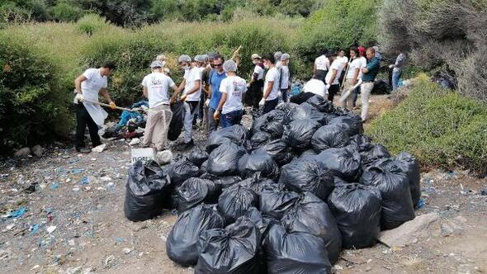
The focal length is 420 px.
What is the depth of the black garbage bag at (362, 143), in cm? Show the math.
Opposite edges: (350, 143), (372, 143)
True span ≈ 27.0 cm
Apparent span = 372 − 350 = 22 px
Depth = focal length × true span / apparent span = 420 × 27.0 / 22 = 515.5 cm
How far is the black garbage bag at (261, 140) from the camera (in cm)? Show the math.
Opposite edges: (251, 146), (270, 134)
True span ≈ 29.3 cm
Apparent span = √((270 − 251)² + (146 − 134)²) = 22 px
Depth = focal length × true span / apparent span = 420 × 29.3 / 22 = 559.4 cm
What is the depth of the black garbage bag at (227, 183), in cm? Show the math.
Opposite edges: (213, 180), (241, 179)
True span ≈ 30.7 cm
Apparent span = √((241 − 213)² + (180 − 179)²) = 28 px
Depth = focal length × true span / apparent span = 420 × 30.7 / 28 = 460.5 cm
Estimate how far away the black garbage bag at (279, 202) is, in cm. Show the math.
Opposite edges: (259, 197), (299, 197)
True span ≈ 35.9 cm
Apparent span = 299 − 259 = 40 px
Depth = focal length × true span / apparent span = 420 × 35.9 / 40 = 376.9 cm
